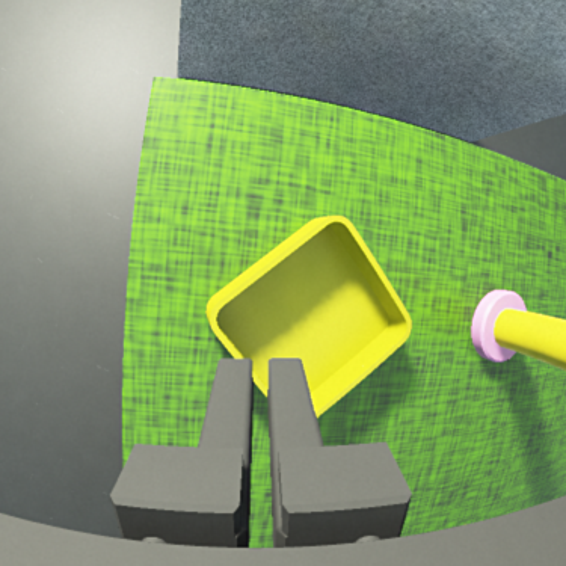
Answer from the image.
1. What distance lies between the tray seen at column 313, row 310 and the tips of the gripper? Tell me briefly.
Around 25.6 cm to the tray seen at column 313, row 310.
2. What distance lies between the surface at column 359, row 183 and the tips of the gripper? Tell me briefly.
Around 30.6 cm to the surface at column 359, row 183.
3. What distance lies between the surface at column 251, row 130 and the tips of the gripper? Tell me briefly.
Around 28.9 cm to the surface at column 251, row 130.
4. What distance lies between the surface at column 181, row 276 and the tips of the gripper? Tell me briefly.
Around 23.9 cm to the surface at column 181, row 276.
